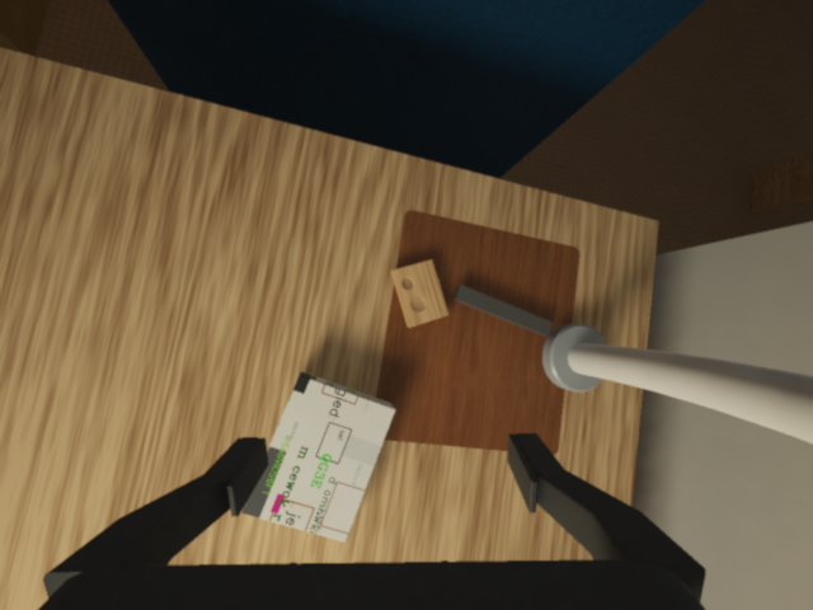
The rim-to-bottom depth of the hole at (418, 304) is 0.3 centimeters.
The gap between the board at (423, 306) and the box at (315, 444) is 9.3 centimeters.
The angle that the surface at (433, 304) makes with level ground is 0 deg.
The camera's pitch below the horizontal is 77 deg.
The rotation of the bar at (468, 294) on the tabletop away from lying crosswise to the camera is 20 deg.
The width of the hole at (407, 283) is 1.5 centimeters.
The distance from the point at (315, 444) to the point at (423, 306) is 19.7 centimeters.
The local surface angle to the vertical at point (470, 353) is 90 deg.
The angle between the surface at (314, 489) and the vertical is 90 deg.
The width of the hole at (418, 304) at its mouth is 2.0 centimeters.
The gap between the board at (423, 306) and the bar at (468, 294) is 1.5 centimeters.
